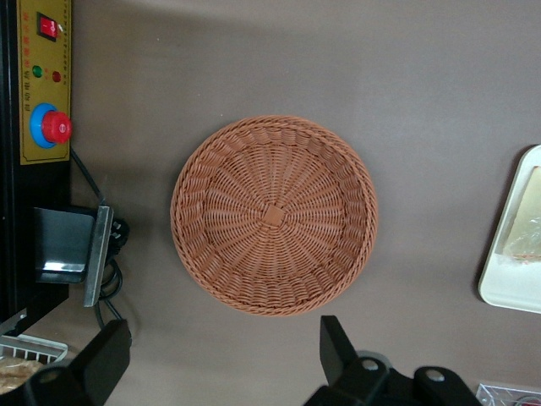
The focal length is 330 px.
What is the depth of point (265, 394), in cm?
58.8
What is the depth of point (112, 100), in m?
0.489
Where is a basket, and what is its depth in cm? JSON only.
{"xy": [220, 185], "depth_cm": 50.0}
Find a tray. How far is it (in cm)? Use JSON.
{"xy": [511, 286], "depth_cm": 53.8}
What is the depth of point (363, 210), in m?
0.467
